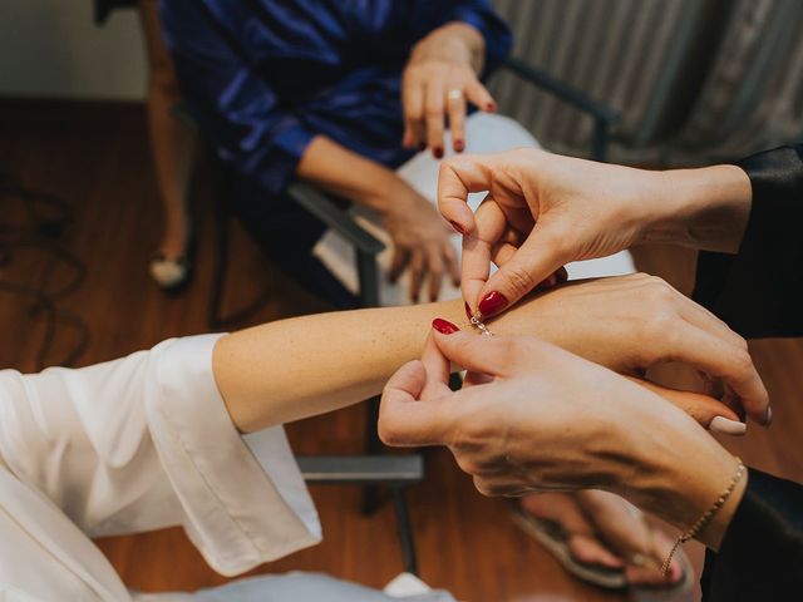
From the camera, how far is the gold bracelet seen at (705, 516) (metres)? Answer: About 0.630 metres.
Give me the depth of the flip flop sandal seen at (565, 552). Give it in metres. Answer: About 1.099 metres.
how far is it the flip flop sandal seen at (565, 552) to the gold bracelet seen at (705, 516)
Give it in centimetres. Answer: About 48.3 centimetres.
